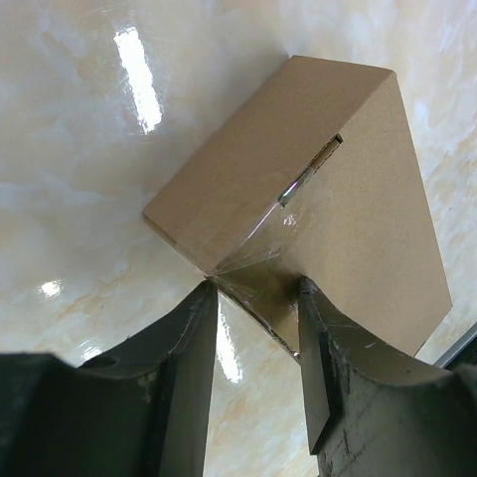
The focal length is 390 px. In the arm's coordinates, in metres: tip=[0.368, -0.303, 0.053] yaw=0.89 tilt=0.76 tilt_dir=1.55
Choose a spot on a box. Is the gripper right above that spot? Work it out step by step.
Box: at (306, 184)
Spot straight below the gripper: (256, 289)
Offset right in the image ≈ 0.008 m
Offset up in the image ≈ 0.044 m
Image right, in the arm's axes = (cos(yaw), sin(yaw)) = (cos(0.89), sin(0.89)) = (0.629, 0.777)
Image up, in the arm's axes = (-sin(yaw), cos(yaw)) = (-0.777, 0.629)
Move = offset right × image right + offset up × image up = 0.008 × (0.629, 0.777) + 0.044 × (-0.777, 0.629) = (-0.029, 0.034) m
New position = tip + move = (0.368, -0.303) + (-0.029, 0.034) = (0.339, -0.269) m
Length of the move = √((-0.029)² + 0.034²) = 0.045 m
Lined up (within 0.02 m)? 0.045 ≥ 0.02, so no
